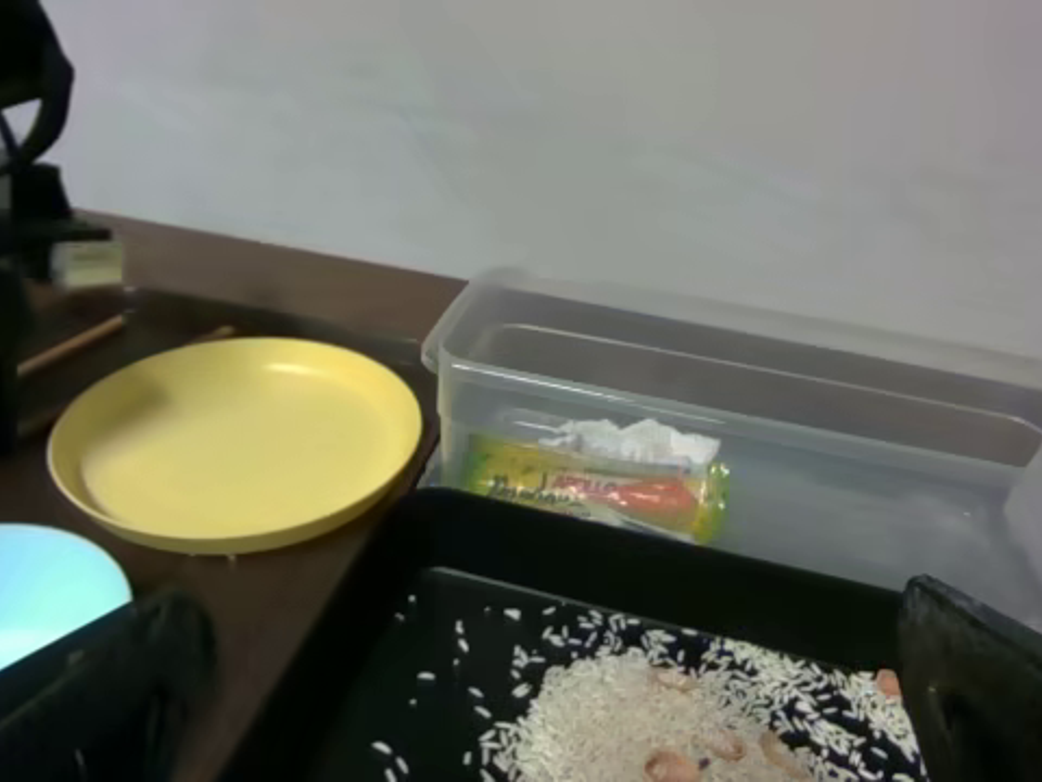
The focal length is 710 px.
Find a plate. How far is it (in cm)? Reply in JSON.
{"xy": [237, 444], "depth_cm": 38.7}
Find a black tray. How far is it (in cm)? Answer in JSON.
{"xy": [467, 552], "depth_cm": 32.2}
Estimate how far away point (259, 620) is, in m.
0.292
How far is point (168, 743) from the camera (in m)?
0.090
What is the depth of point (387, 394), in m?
0.423
